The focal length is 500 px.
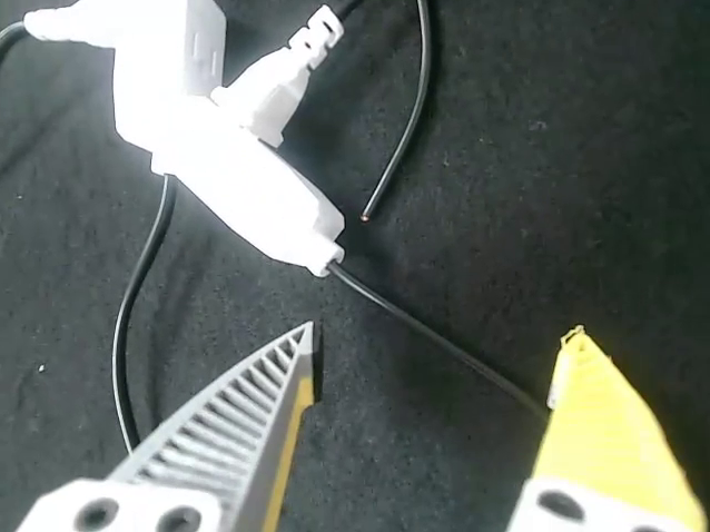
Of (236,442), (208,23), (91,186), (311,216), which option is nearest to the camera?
(236,442)

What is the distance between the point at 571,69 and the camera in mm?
130

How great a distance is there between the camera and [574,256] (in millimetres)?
128

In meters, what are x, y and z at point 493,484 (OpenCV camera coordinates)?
(0.035, 0.056, 0.131)

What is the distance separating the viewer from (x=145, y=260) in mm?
162

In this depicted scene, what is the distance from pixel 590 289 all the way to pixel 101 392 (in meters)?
0.152

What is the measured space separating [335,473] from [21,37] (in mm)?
191

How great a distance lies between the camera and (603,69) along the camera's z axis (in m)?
0.128

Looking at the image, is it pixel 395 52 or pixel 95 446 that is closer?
pixel 395 52

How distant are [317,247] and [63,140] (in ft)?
0.370

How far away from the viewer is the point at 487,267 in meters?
0.134

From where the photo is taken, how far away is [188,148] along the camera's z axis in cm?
13.3

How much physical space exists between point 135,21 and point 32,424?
139 mm

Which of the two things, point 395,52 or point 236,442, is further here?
point 395,52

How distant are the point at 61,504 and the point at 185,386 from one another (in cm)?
8.8

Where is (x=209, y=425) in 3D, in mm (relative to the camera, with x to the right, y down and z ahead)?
(-26, 29, 92)

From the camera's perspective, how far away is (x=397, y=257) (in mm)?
141

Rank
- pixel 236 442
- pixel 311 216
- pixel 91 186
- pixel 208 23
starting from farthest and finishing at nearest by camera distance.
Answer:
pixel 91 186 → pixel 208 23 → pixel 311 216 → pixel 236 442

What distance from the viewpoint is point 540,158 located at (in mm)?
131

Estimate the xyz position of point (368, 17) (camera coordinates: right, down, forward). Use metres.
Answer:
(0.004, -0.072, 0.146)

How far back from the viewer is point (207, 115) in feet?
0.427

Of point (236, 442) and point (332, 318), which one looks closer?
point (236, 442)
